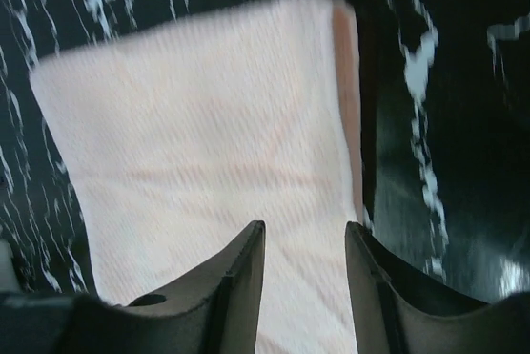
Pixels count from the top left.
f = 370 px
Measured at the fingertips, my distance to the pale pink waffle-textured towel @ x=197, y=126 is 0.12 meters.
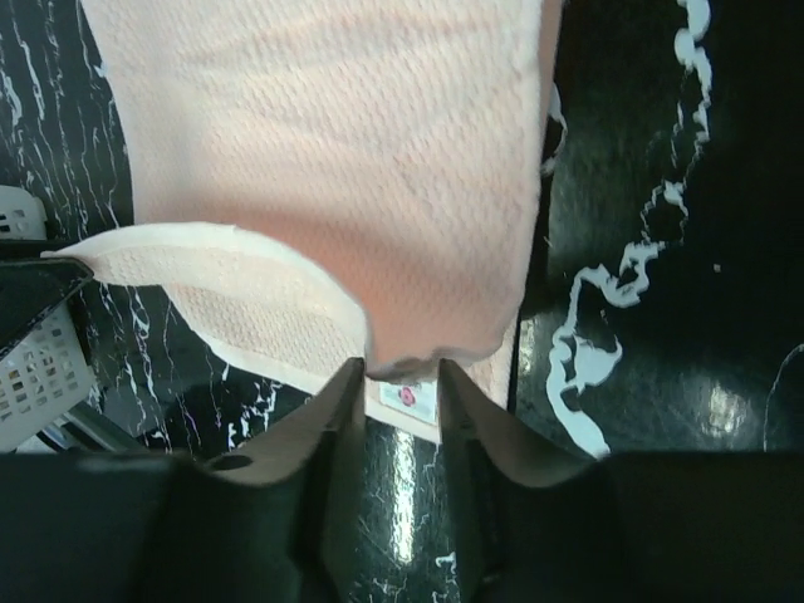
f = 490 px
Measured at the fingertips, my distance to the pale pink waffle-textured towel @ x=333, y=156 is 0.10 meters.
